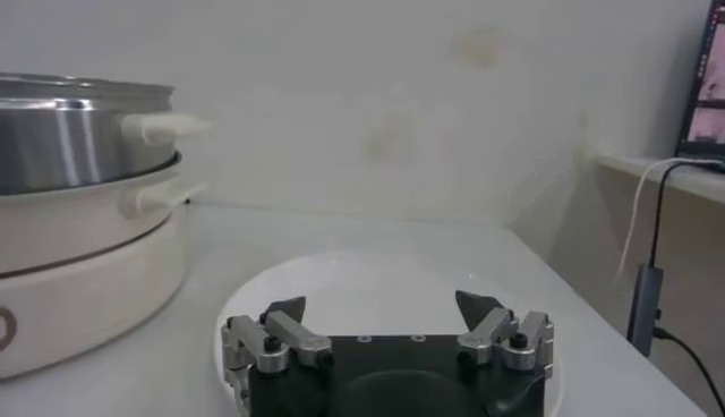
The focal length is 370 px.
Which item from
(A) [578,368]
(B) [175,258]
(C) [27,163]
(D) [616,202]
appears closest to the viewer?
(C) [27,163]

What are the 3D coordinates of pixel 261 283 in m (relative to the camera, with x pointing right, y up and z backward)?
(-0.114, -0.074, -0.406)

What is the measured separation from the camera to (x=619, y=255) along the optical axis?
74.3 centimetres

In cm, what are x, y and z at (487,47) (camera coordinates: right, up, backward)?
(20.7, 28.4, -62.7)

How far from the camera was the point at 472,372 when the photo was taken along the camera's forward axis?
5.60 inches

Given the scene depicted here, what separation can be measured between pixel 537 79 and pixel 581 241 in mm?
329

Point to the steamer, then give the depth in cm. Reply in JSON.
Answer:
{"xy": [78, 125], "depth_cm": 26.9}

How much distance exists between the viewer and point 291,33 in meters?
0.637

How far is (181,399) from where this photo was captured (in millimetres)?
285

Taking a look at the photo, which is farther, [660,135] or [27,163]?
[660,135]

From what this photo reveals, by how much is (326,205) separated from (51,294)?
1.536 ft

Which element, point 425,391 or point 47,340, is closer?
point 425,391

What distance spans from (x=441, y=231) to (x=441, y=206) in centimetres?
6.2

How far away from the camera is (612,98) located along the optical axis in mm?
652

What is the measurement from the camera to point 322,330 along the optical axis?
14.54 inches

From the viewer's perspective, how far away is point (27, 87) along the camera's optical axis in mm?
242

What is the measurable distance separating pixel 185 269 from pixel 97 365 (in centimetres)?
14.3

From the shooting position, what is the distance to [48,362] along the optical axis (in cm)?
29.2
